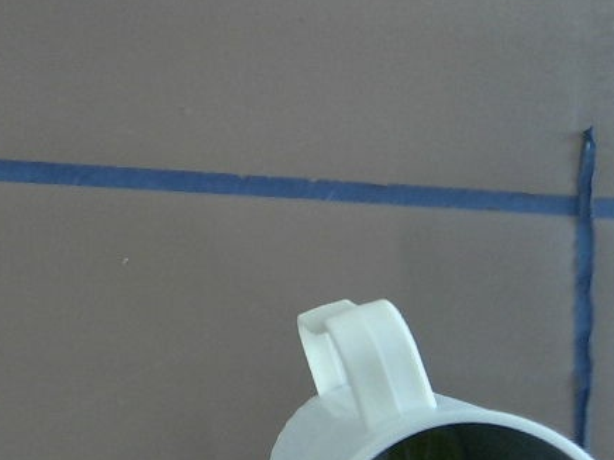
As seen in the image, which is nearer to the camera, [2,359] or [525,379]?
[2,359]

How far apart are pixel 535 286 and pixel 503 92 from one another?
9.6 cm

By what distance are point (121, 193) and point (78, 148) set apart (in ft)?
0.09

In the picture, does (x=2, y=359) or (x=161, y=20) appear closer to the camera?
(x=2, y=359)

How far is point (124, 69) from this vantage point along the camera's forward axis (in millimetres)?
299

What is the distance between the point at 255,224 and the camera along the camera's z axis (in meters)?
0.30

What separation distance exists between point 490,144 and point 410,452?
6.76 inches

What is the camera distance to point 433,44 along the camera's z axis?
326mm

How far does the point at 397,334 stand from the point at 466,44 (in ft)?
0.67

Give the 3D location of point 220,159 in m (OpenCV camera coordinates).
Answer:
(-0.040, -0.033, 0.302)

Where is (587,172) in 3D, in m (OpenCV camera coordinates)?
(0.137, -0.028, 0.333)

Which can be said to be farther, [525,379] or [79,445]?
[525,379]

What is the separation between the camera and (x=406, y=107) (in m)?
0.32

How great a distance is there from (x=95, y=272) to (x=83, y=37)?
109 mm

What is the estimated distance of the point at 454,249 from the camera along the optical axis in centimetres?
31.8

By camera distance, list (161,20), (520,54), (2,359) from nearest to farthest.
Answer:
(2,359) → (161,20) → (520,54)

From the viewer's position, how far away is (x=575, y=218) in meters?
0.33

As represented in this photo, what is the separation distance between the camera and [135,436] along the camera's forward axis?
28.3cm

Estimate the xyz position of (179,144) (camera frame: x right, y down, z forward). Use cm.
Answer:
(-5.9, -4.0, 30.0)

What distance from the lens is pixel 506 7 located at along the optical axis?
0.34 m

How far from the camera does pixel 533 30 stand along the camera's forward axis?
1.103 feet

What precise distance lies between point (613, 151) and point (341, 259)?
0.15 metres

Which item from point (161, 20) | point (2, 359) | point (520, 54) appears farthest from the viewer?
point (520, 54)
